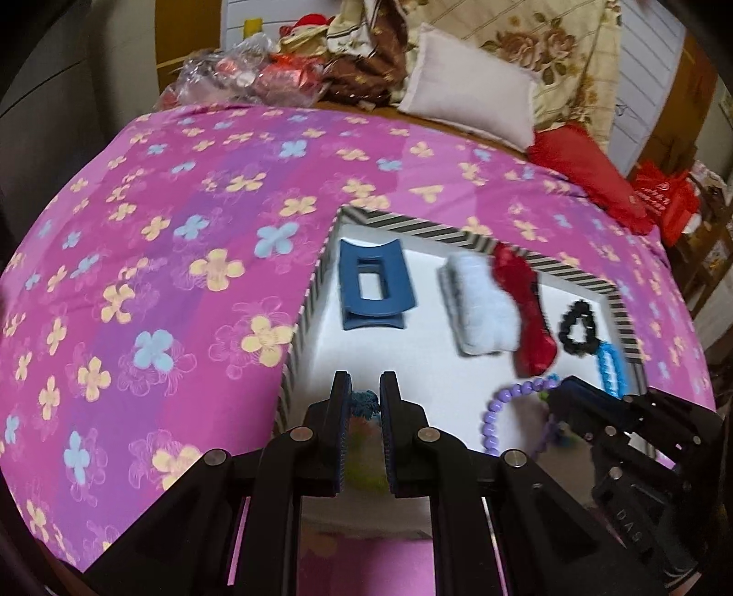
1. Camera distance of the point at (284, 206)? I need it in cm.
27.2 cm
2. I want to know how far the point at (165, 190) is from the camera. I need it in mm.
270 mm
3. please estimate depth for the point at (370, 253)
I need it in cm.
21.3 cm
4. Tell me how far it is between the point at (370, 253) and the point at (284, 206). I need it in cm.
12.4 cm
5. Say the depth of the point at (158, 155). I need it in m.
0.313 m
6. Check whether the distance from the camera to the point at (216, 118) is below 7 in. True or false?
false
